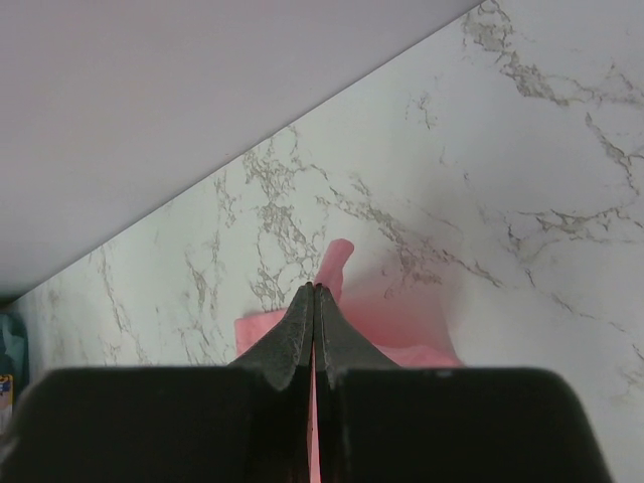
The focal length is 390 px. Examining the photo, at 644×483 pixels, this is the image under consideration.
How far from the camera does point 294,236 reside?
0.843 feet

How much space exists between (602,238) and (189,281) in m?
0.283

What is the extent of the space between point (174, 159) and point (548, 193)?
0.240 meters

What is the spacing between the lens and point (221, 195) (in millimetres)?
306

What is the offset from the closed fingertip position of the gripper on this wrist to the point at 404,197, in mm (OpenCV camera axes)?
(46, -45, 61)

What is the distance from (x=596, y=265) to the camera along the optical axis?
0.156 meters

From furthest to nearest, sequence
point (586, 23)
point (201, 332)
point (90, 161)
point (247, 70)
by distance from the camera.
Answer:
point (201, 332)
point (90, 161)
point (247, 70)
point (586, 23)

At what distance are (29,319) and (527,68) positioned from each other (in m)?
0.695

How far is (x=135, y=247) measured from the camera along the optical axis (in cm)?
38.9

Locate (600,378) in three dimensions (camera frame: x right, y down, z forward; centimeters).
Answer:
(11.0, 5.4, 15.3)

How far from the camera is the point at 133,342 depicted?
38.3 centimetres

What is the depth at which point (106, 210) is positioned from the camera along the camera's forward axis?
0.355 meters

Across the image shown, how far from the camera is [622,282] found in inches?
5.92

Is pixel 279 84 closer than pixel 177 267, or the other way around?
pixel 279 84

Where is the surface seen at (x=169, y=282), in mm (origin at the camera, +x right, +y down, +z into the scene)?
(-133, 35, 347)

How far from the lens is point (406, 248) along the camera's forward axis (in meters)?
0.207

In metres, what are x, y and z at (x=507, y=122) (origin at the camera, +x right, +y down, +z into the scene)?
(0.086, -0.055, 0.179)

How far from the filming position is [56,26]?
15.7cm

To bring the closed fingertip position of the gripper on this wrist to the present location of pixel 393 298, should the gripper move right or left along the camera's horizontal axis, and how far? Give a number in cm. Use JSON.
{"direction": "right", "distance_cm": 4.1}

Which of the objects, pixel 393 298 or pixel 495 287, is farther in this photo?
pixel 393 298

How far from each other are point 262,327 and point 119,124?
156 mm

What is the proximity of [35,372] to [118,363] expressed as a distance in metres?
0.257

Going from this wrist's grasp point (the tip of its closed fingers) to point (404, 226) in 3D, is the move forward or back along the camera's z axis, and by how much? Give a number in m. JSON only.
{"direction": "forward", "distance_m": 0.060}

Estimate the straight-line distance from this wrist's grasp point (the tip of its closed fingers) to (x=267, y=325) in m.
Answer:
0.129

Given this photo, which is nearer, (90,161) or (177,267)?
(90,161)

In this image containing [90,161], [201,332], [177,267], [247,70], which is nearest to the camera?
[247,70]

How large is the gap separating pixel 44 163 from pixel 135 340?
7.61 inches
